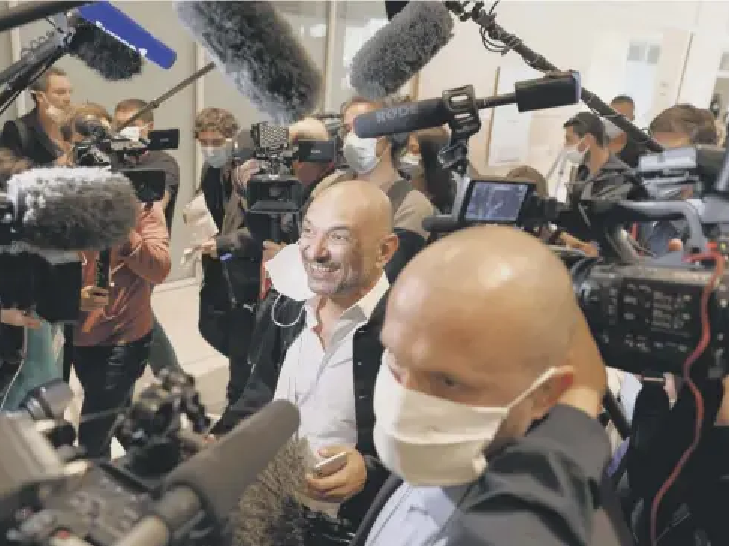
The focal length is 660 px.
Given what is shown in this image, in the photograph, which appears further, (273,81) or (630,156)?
(630,156)

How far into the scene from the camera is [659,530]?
3.12 ft

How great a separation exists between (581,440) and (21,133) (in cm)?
271

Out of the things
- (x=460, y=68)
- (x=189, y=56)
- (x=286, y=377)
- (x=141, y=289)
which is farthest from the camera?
(x=460, y=68)

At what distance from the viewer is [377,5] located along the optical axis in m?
5.31

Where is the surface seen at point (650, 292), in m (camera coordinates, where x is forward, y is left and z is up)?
(0.75, -0.32, -0.02)

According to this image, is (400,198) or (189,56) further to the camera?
(189,56)

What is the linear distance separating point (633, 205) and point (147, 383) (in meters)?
0.65

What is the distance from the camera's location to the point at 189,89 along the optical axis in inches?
170

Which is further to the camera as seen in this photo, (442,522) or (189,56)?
(189,56)

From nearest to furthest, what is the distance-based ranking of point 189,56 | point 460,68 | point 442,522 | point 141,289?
1. point 442,522
2. point 141,289
3. point 189,56
4. point 460,68

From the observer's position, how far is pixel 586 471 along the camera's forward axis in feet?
2.23

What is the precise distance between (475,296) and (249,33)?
0.44m

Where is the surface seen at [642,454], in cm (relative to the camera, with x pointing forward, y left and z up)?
(89, -37, -24)

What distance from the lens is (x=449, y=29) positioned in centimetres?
133

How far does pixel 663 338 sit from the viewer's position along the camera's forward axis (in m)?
0.74

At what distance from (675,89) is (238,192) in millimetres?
6603

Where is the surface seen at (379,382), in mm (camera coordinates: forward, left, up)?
(829, -19, -138)

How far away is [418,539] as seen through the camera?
799mm

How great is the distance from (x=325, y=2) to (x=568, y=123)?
2.23 m

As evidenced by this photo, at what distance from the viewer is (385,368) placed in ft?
2.66

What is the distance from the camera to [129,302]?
201 centimetres

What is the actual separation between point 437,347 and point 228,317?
6.28ft
